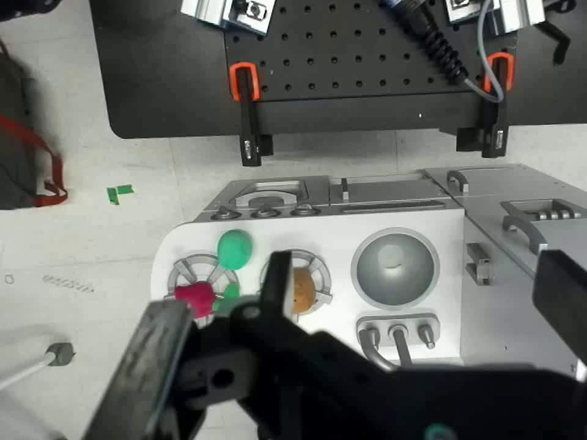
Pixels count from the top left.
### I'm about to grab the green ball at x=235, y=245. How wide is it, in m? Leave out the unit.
0.059

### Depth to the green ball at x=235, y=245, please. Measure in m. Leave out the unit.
0.763

